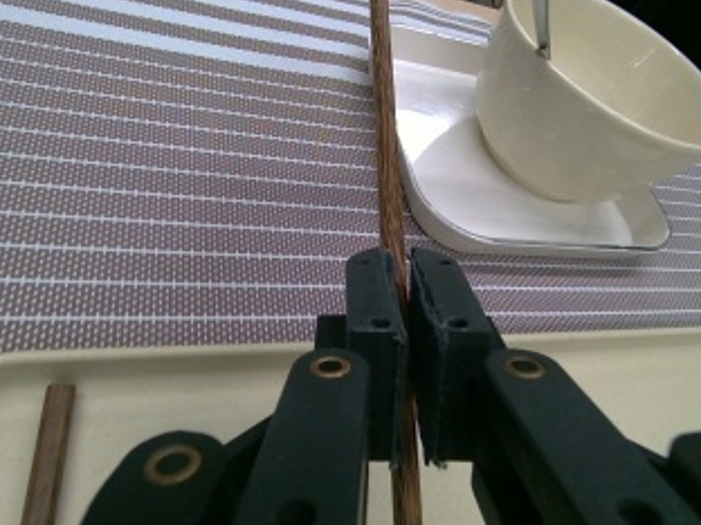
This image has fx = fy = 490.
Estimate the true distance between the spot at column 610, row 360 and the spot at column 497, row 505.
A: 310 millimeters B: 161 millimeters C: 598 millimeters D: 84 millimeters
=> B
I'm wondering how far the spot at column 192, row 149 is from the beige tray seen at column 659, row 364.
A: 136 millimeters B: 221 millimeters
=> B
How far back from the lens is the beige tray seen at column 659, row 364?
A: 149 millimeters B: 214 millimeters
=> B
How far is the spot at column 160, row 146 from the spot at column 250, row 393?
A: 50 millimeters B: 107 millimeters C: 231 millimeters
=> B
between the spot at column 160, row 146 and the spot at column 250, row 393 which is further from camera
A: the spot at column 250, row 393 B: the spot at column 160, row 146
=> B
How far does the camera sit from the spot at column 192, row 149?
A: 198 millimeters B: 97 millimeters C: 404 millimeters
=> A
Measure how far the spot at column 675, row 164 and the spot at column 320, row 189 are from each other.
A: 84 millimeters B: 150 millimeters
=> B
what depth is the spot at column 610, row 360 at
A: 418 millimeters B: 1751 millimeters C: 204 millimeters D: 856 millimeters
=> C
